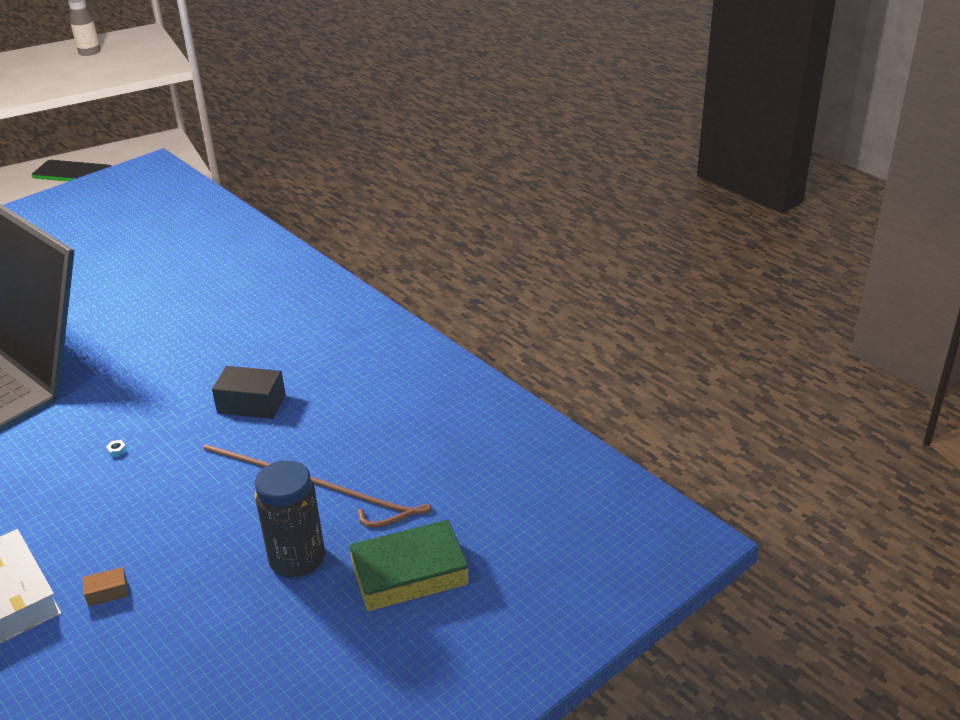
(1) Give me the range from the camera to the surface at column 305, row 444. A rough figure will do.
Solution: 1.4 meters
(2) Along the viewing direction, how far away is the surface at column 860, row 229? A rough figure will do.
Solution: 2.9 meters
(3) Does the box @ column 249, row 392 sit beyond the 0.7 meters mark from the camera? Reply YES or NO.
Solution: YES
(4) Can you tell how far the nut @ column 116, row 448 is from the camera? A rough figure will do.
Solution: 1.4 meters
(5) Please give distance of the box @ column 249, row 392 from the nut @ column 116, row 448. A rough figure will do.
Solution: 0.2 meters
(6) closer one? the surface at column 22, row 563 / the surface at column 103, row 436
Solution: The surface at column 22, row 563
